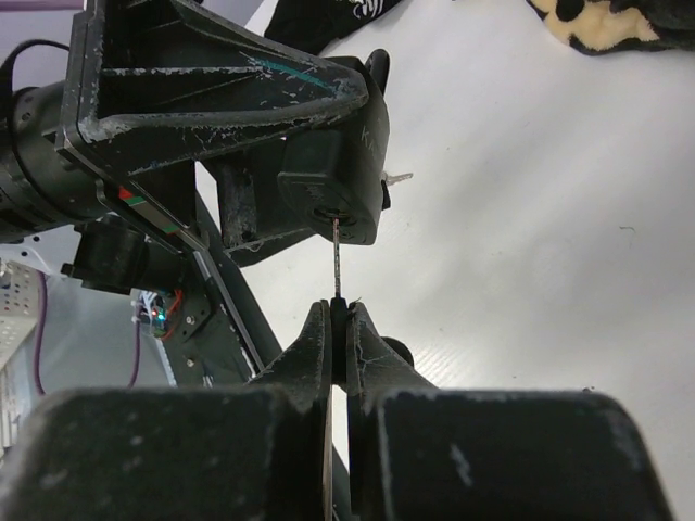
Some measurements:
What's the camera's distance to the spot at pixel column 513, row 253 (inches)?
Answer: 13.7 inches
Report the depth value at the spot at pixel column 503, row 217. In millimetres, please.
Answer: 359 millimetres
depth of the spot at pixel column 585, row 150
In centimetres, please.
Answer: 33.4 centimetres
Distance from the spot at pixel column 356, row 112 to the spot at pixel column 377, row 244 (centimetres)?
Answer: 29.6 centimetres
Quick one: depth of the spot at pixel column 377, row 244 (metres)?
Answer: 0.423 metres
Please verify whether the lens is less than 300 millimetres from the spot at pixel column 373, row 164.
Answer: Yes
